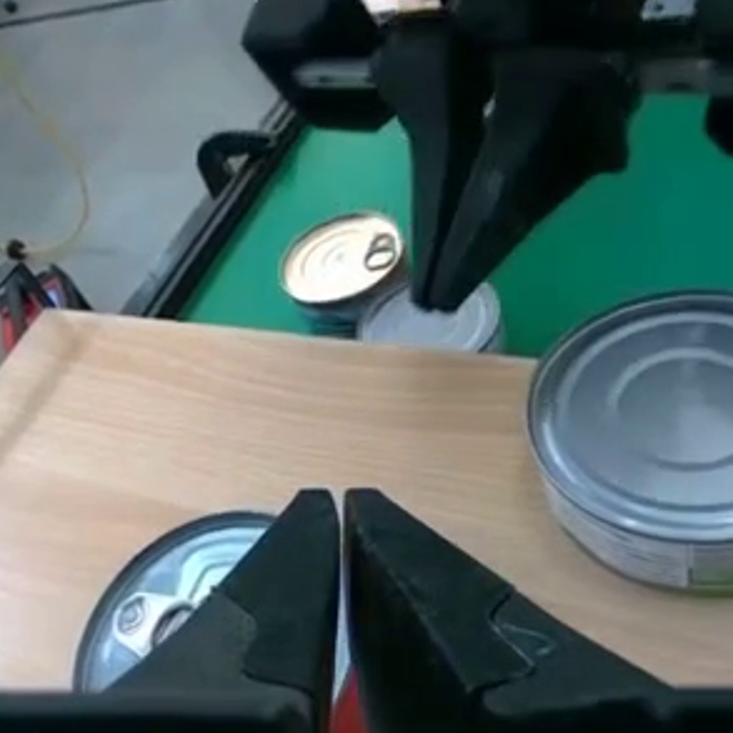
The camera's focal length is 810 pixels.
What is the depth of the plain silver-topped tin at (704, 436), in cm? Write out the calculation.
True size ≈ 8.3 cm
Edge pixels: (704, 293), (704, 591)
Size in pixels = 591 - 293 = 298 px
Distance from the camera = focal length · true size / size in pixels = 810 · 8.3 / 298 = 22.6 cm
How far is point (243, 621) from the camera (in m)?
0.07
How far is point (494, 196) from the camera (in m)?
0.23
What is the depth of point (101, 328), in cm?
40.2
